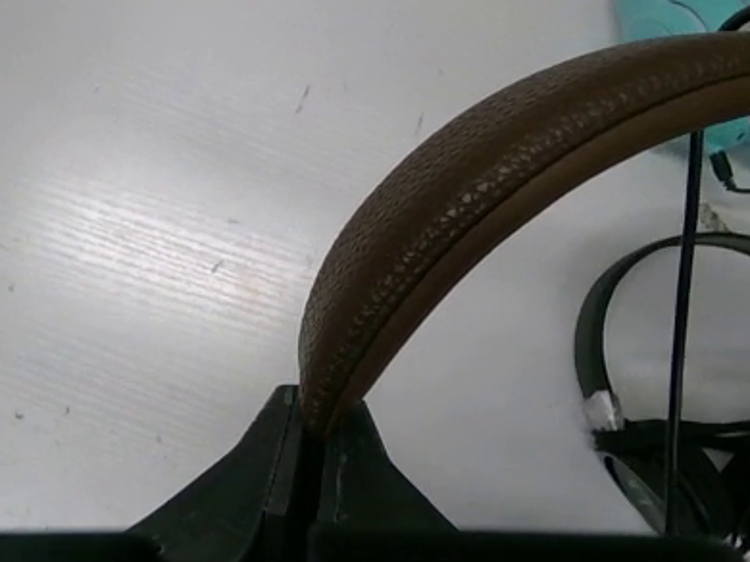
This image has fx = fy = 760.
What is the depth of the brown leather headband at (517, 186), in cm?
11.2
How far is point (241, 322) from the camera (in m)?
0.407
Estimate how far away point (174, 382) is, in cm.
40.6
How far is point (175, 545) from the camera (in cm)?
7.5
